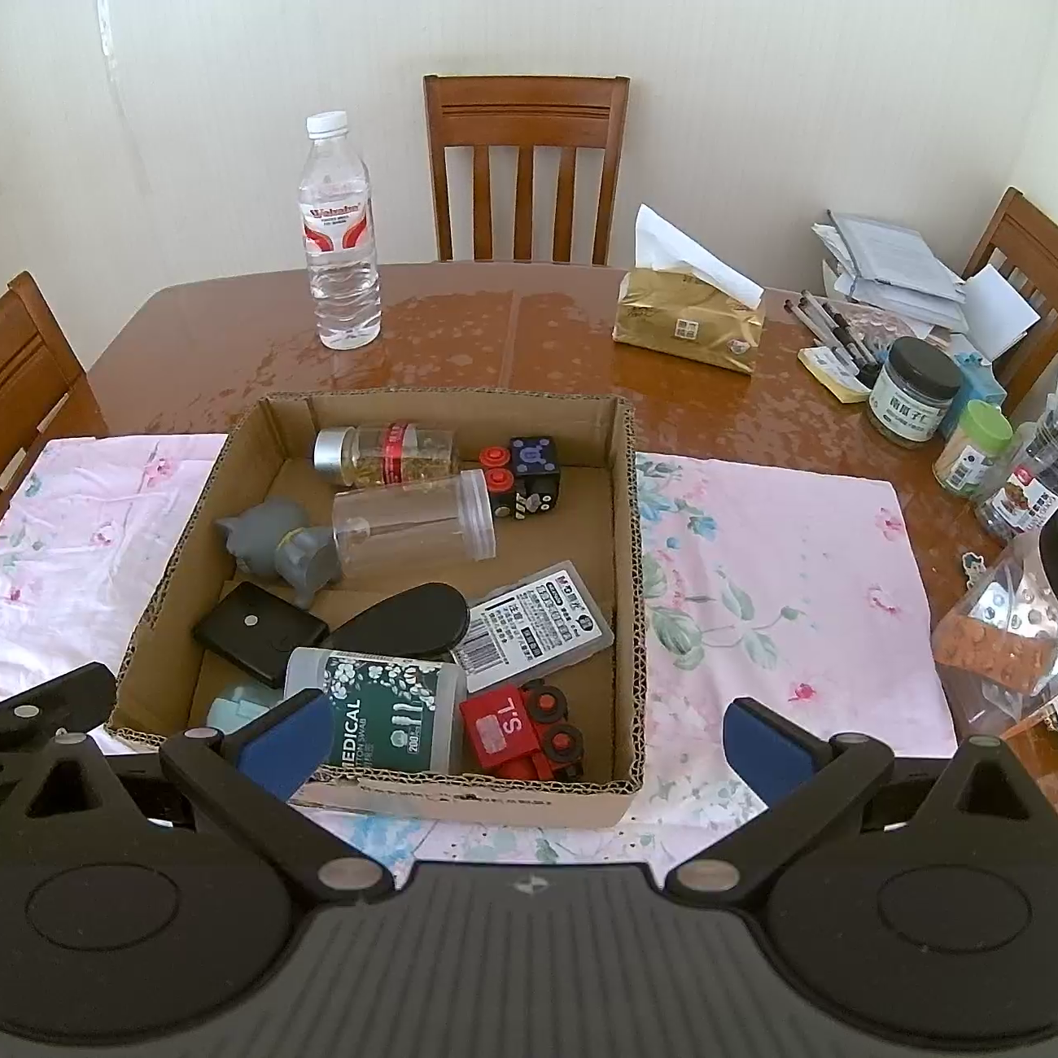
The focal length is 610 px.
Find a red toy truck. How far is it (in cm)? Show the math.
Position in the image: (526, 728)
Edge pixels: (466, 730), (579, 730)
Size in pixels = 579 - 466 = 113 px
Physical size ~ 5.2 cm
Depth = focal length * physical size / size in pixels = 610 * 5.2 / 113 = 28.1 cm
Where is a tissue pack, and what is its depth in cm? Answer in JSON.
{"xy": [684, 321], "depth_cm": 48.5}
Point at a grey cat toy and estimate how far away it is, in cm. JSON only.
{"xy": [282, 546], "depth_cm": 31.9}
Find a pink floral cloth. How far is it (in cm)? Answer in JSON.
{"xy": [786, 561], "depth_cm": 38.6}
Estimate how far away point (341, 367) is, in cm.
50.6
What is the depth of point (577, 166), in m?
1.014
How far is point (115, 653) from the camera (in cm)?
32.8
